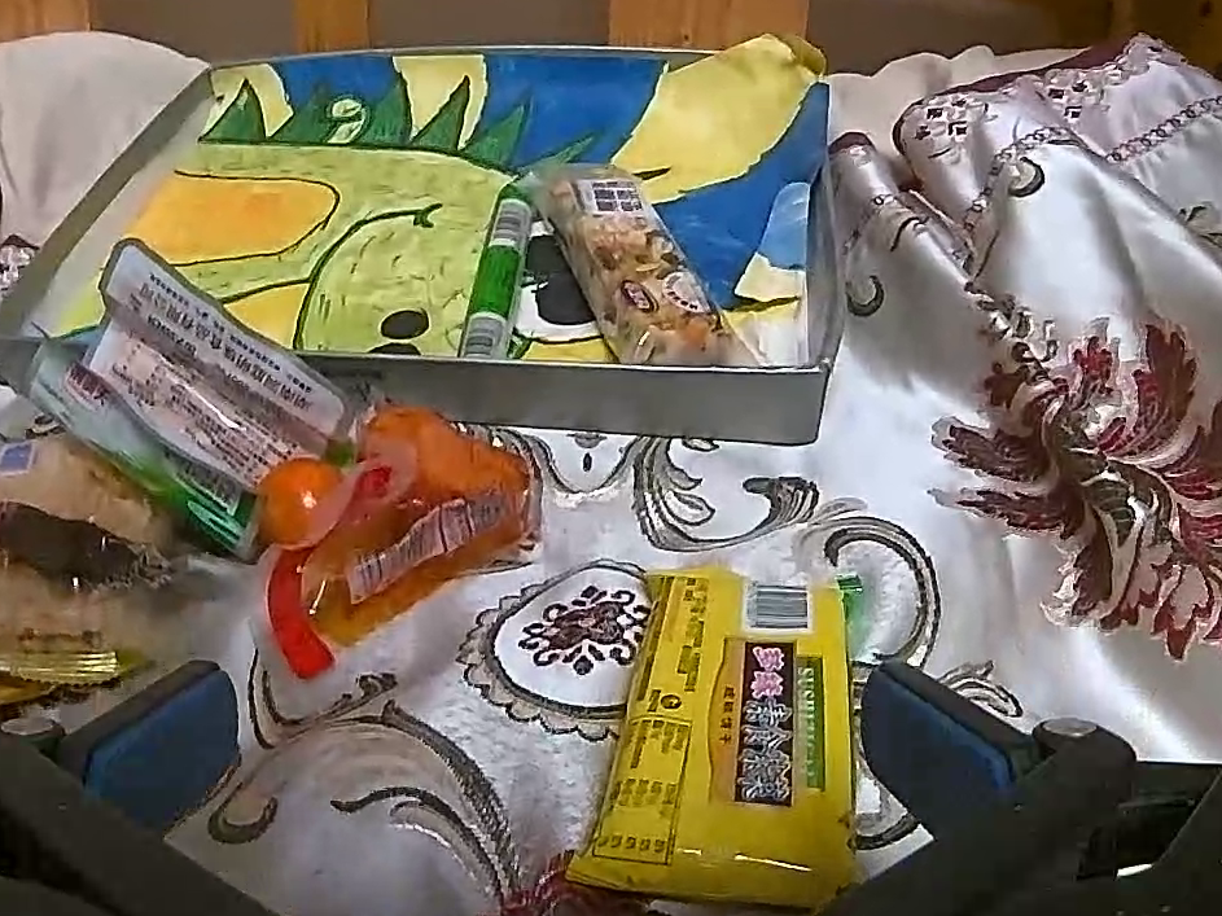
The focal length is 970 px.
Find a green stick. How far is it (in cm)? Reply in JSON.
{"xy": [494, 277], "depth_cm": 38.0}
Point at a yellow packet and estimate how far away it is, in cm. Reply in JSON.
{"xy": [734, 737], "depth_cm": 19.2}
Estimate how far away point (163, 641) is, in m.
0.265
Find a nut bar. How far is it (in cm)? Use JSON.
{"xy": [643, 284], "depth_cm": 34.2}
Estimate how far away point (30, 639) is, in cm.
25.1
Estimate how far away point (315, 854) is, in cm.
18.2
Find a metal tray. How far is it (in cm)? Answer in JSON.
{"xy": [669, 407], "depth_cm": 32.2}
